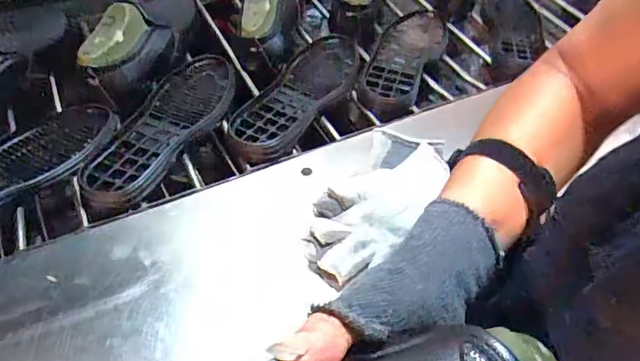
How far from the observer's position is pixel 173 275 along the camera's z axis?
1.523 feet

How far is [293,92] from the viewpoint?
27.37 inches

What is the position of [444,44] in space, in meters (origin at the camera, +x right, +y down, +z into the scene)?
(0.215, -0.234, 0.829)

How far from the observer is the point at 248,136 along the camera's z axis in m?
0.61

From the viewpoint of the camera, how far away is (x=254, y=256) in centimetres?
48.0

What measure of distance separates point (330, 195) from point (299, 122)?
15.5 centimetres

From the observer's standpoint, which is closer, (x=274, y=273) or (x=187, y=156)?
(x=274, y=273)

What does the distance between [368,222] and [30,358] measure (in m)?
0.33

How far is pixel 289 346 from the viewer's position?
201 mm

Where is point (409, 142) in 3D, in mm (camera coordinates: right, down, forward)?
(109, -46, 580)

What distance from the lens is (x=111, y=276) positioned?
45.8cm

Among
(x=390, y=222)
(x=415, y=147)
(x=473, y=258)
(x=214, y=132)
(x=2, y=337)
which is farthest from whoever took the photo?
(x=214, y=132)

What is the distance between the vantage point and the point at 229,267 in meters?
0.47

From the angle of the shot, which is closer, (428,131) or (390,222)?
(390,222)

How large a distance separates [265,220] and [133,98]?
0.901ft

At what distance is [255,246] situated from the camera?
0.49m

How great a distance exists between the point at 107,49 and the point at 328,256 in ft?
1.34

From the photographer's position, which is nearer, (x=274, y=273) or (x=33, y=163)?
(x=274, y=273)

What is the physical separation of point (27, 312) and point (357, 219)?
319 millimetres

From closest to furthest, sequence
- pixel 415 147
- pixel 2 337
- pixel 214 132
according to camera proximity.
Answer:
pixel 2 337 < pixel 415 147 < pixel 214 132

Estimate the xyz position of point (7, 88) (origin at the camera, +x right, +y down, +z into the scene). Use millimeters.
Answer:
(-401, -118, 615)

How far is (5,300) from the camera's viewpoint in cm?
43.2

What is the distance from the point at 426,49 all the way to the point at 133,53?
1.483 ft
